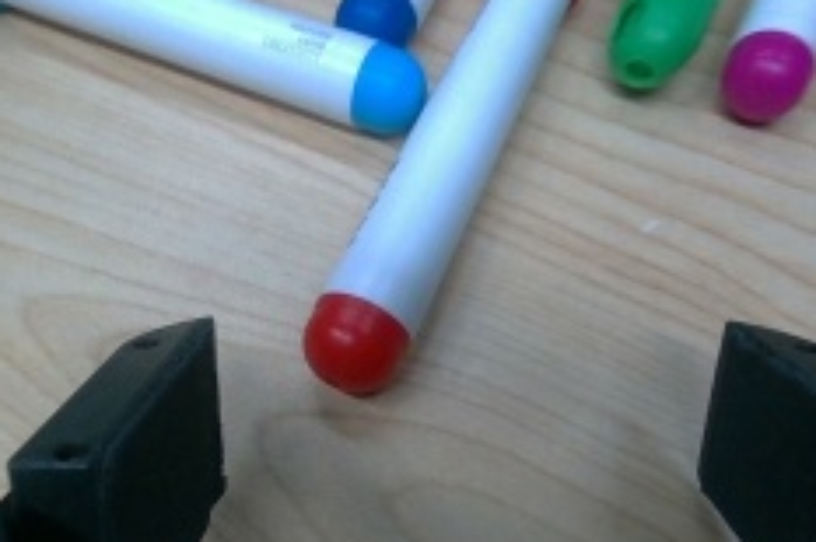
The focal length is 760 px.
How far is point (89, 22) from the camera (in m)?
0.142
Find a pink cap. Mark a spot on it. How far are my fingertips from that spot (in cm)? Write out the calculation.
Where the fingertips would meet: pixel (447, 382), depth ≈ 11.2 cm
Pink cap: pixel (772, 61), depth ≈ 12.9 cm
Forward = object depth - fingertip depth = 12.9 - 11.2 = 1.7 cm
Right of the fingertips ≈ 5.7 cm
Down from the fingertips ≈ -5.4 cm
Distance = sqrt(forward^2 + right^2 + down^2) = sqrt(1.7^2 + 5.7^2 + (-5.4)^2) = 8.0 cm
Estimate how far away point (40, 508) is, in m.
0.063
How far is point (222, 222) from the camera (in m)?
0.130
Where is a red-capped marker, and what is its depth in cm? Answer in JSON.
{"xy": [369, 312], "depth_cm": 10.7}
